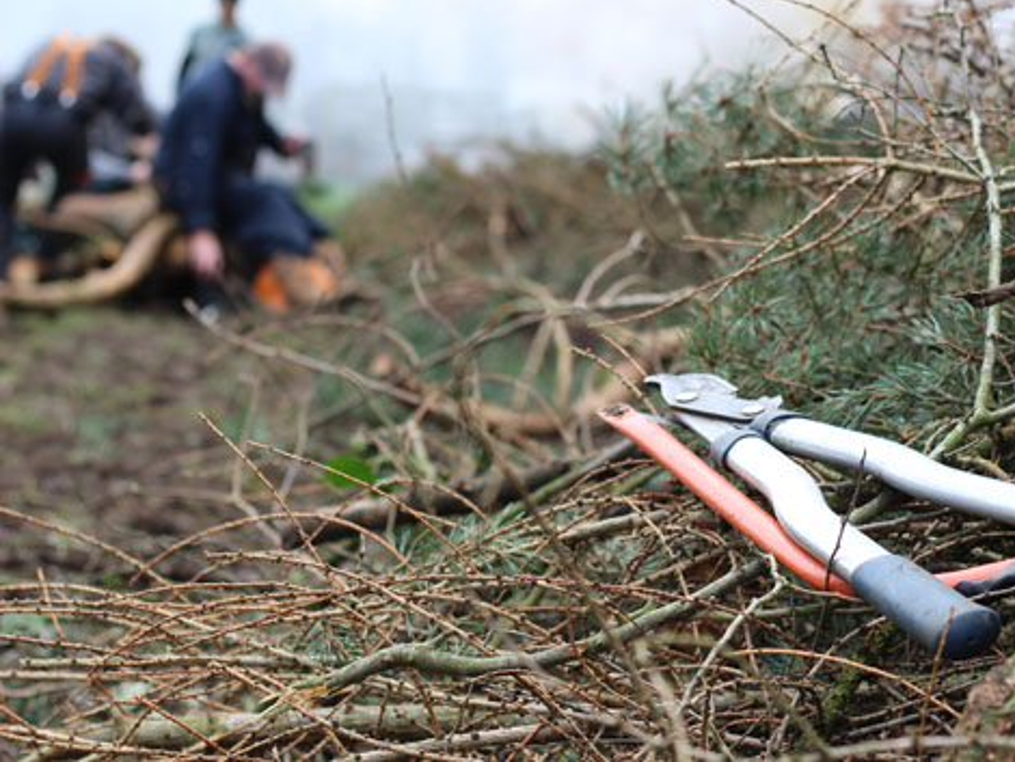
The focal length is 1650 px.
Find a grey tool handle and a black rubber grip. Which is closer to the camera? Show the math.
Grey tool handle: pixel (934, 478), depth ≈ 138.0 cm
Black rubber grip: pixel (925, 607), depth ≈ 118.5 cm
Compare the depths: 118.5 < 138.0
Answer: black rubber grip
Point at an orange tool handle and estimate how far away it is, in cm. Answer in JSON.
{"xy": [778, 538], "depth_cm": 136.3}
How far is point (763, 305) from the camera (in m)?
1.85
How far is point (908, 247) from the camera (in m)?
1.90
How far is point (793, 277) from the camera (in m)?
1.91
